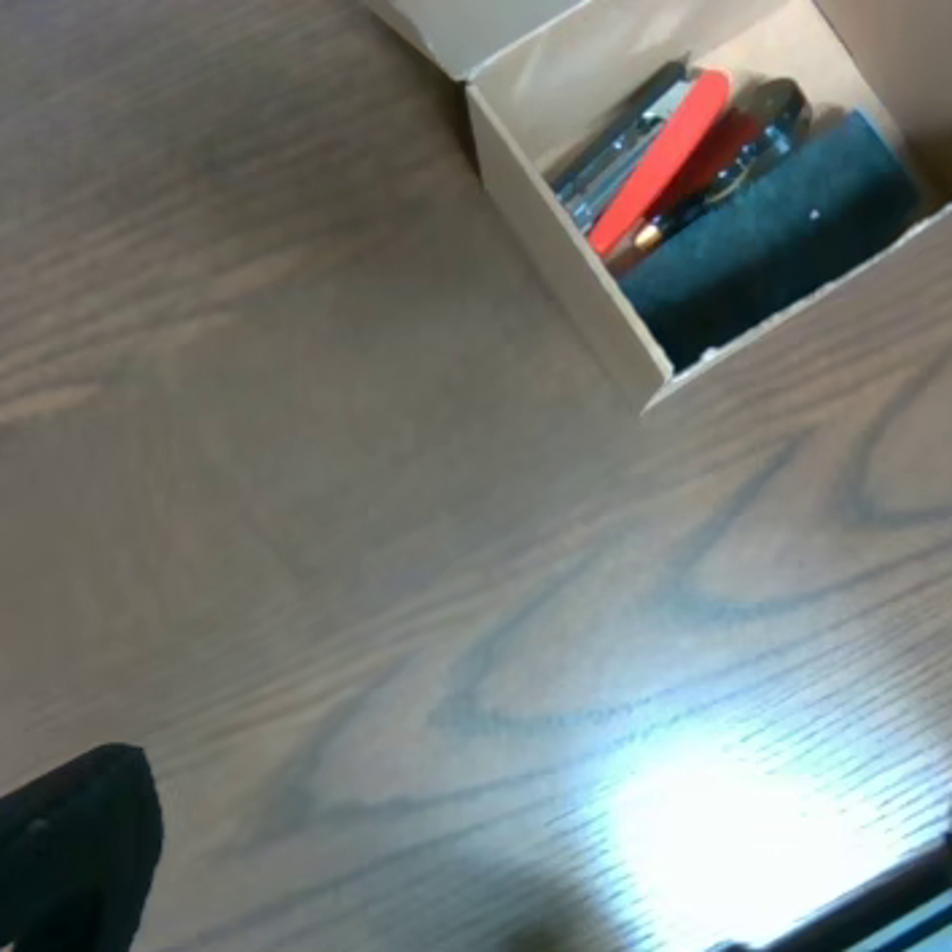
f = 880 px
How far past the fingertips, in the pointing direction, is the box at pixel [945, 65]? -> roughly 34.0 cm
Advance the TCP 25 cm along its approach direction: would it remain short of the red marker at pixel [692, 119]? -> yes
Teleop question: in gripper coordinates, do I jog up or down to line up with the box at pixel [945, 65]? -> up
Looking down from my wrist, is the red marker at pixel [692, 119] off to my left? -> no
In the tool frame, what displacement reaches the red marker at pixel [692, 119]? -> 6.6 cm to the right, 4.7 cm up, 36.2 cm forward
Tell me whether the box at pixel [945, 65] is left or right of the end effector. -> right
